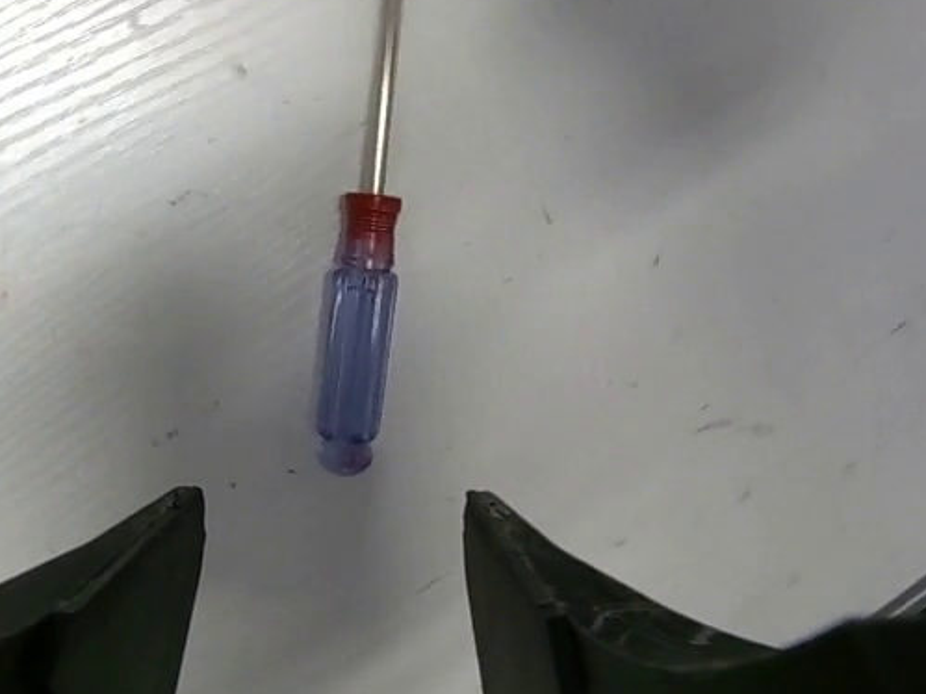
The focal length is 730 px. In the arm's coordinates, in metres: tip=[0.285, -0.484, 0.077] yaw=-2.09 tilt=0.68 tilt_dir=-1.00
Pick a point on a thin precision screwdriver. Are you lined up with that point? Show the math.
Thin precision screwdriver: pixel (360, 279)
Where the gripper would land if it went straight down: (266, 429)
Gap right in the picture: about 0.021 m
Gap up in the picture: about 0.041 m
Picture right, in the arm's axes = (cos(yaw), sin(yaw)) = (cos(-2.09), sin(-2.09)) = (-0.496, -0.868)
Picture up, in the arm's axes = (-sin(yaw), cos(yaw)) = (0.868, -0.496)
Move = gap right * picture right + gap up * picture up = 0.021 * (-0.496, -0.868) + 0.041 * (0.868, -0.496) = (0.025, -0.039) m
Goal = tip + move = (0.285, -0.484) + (0.025, -0.039) = (0.310, -0.523) m
Length of the move = sqrt(0.025^2 + (-0.039)^2) = 0.046 m
Lined up (within 0.02 m)? 0.046 >= 0.02, so no
